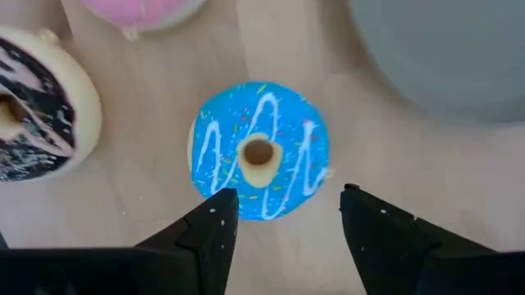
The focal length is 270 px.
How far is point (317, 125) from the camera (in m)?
0.156
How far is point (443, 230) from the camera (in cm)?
6.7
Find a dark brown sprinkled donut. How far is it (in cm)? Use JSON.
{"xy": [29, 106], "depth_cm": 14.1}
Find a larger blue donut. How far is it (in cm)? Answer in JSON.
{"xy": [258, 152], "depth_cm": 16.3}
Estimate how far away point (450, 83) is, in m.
0.162
